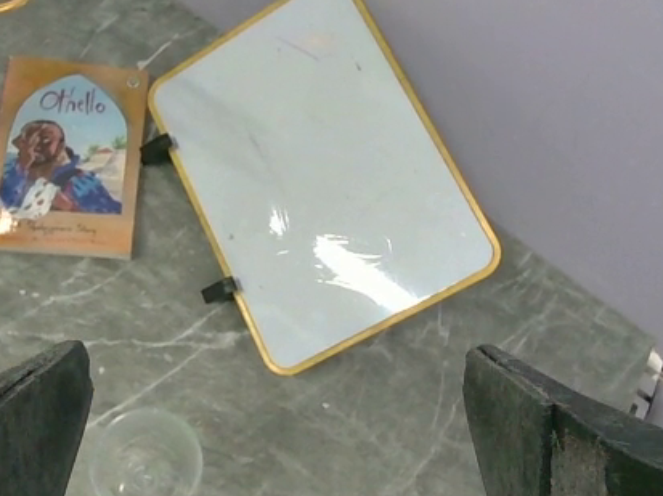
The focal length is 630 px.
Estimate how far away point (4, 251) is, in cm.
52.9
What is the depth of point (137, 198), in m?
0.575
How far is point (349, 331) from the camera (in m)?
0.511
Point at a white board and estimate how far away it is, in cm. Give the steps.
Position in the image: (344, 222)
Edge pixels: (241, 25), (392, 323)
Apparent size = √((392 − 241)² + (323 − 25)²) = 334 px
Physical size ≈ 29.7 cm
Depth = focal length × physical size ÷ apparent size = 630 × 29.7 ÷ 334 = 56.0 cm
